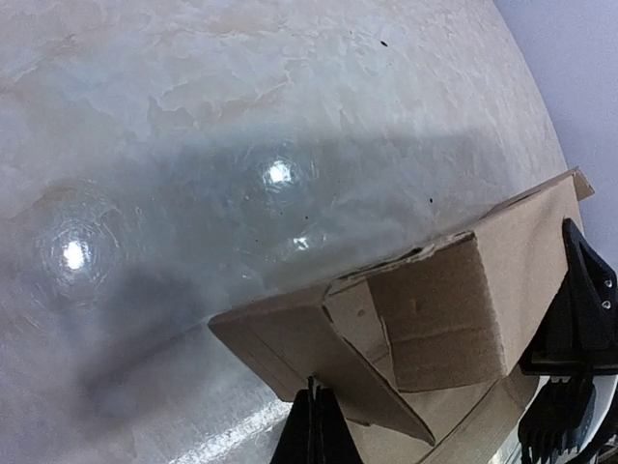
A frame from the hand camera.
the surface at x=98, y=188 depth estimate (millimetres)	120
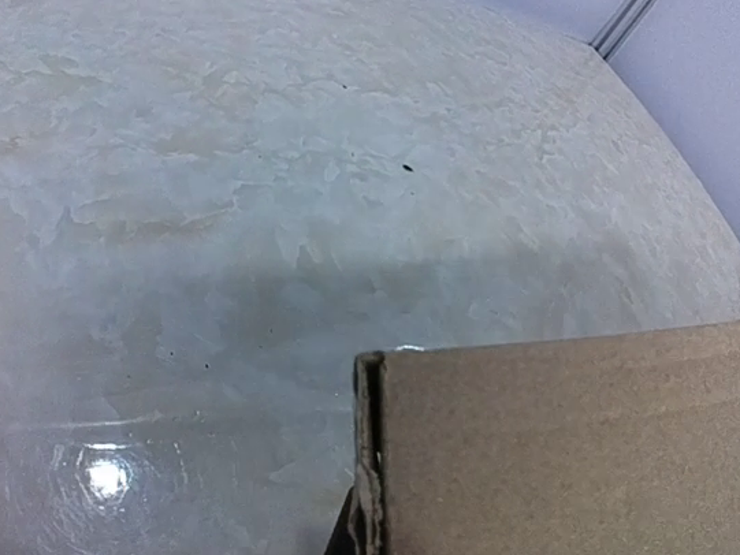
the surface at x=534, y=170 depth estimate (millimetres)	338
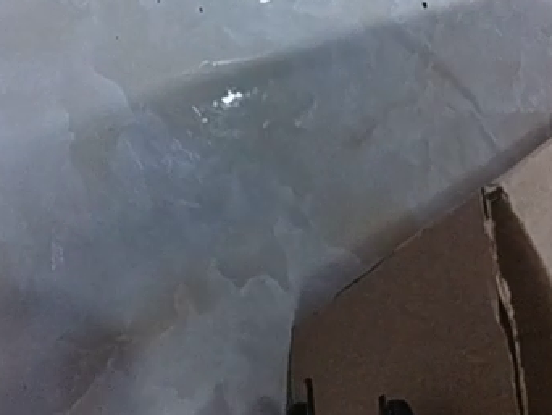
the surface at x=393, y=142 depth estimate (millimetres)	201
